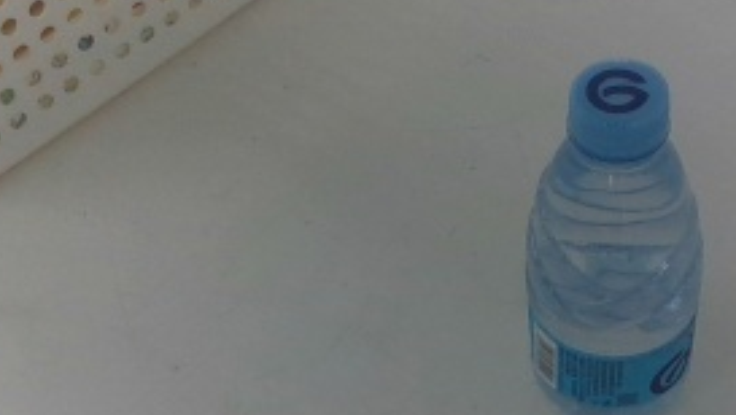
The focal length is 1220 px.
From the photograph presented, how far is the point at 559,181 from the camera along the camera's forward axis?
0.420 metres

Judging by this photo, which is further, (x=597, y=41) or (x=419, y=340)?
(x=597, y=41)

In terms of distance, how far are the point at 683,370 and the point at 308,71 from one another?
26.6cm

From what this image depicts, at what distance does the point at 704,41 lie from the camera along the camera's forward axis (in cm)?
63.7

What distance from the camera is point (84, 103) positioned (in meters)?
0.630

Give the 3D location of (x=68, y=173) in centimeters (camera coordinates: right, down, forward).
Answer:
(-14.7, -1.6, 61.9)

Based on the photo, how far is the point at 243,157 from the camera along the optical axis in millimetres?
616

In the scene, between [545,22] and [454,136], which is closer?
[454,136]

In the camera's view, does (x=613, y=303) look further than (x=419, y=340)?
No

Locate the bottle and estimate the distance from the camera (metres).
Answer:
[618, 246], 0.421 metres

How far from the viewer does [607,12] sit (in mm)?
658

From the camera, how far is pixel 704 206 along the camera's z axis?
0.564 m

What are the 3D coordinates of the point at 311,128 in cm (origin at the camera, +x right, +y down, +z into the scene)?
(-2.8, -4.0, 62.4)

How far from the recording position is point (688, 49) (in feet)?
2.078

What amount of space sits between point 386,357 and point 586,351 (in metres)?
0.106

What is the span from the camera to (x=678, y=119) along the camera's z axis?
0.603 m

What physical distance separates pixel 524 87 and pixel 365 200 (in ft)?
0.353

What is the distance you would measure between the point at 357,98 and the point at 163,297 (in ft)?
0.492
